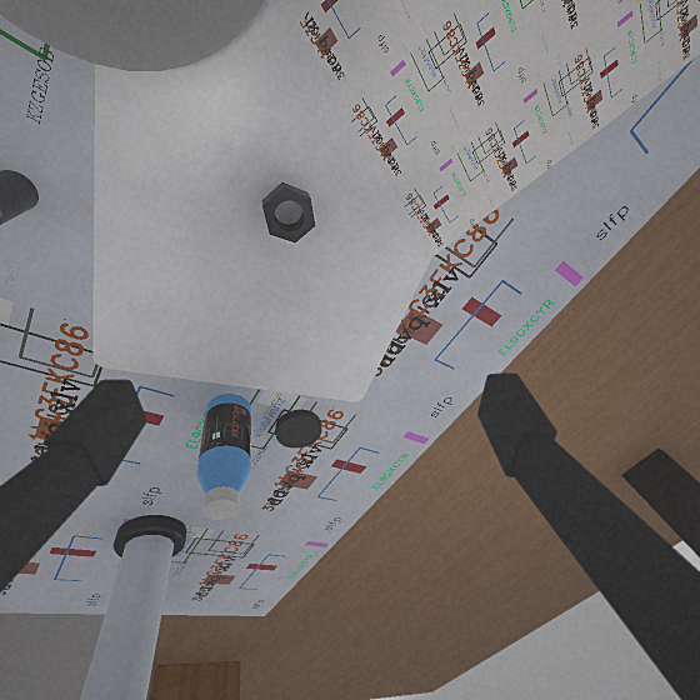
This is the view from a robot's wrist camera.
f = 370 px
What's the z-distance of the cap at pixel (298,429) from the camera? 447 mm
Estimate how far from the lens the nut at pixel (296,226) is. 307 mm
Find which of the bottle at pixel (224,454) and point (279,423) lies farther from the camera. point (279,423)
